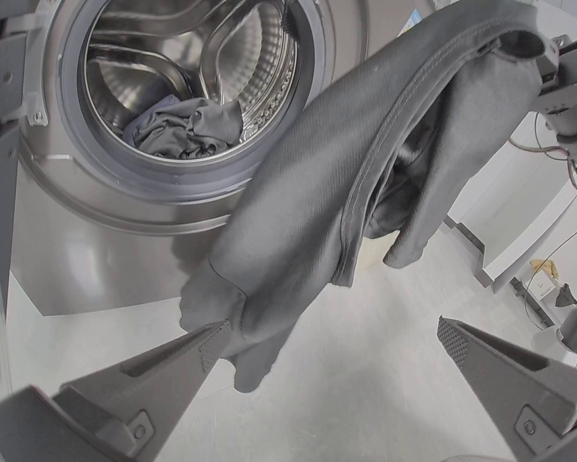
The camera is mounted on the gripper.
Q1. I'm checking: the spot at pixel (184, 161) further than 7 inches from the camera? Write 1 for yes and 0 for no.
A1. 1

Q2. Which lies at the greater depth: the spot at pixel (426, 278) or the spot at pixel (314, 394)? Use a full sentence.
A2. In terms of distance to the camera, between the spot at pixel (426, 278) and the spot at pixel (314, 394) the larger belongs to the spot at pixel (426, 278).

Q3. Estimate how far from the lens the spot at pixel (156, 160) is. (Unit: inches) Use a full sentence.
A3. Looking through the camera, the spot at pixel (156, 160) is about 12.8 inches away.

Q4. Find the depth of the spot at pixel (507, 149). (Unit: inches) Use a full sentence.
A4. The range from the camera to the spot at pixel (507, 149) is 55.1 inches.

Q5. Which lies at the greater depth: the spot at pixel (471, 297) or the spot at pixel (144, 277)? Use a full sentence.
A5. Of the spot at pixel (471, 297) and the spot at pixel (144, 277), the one sitting further away is the spot at pixel (471, 297).

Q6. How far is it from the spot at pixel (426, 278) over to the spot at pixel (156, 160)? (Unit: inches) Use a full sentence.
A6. Between the spot at pixel (426, 278) and the spot at pixel (156, 160), the distance is 50.0 inches.

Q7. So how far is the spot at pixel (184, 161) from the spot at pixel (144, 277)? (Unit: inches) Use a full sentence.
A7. Taking depth into account, the spot at pixel (184, 161) and the spot at pixel (144, 277) are 8.9 inches apart.

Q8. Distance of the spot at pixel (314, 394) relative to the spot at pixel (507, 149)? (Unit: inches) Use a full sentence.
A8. As the crow flies, the spot at pixel (507, 149) to the spot at pixel (314, 394) is 100.6 inches.

